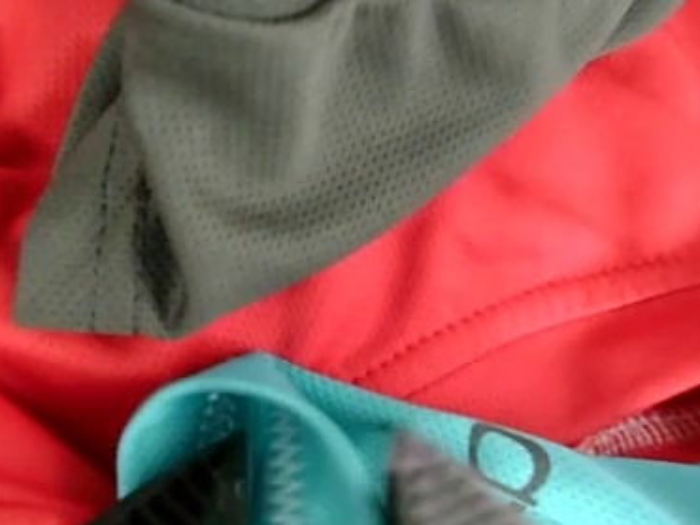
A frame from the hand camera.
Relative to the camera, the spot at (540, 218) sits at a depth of 156 millimeters.
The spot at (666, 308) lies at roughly 161 millimeters from the camera.
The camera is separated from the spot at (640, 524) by 136 millimeters.
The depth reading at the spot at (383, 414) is 140 millimeters.
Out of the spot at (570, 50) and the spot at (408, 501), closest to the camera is the spot at (408, 501).
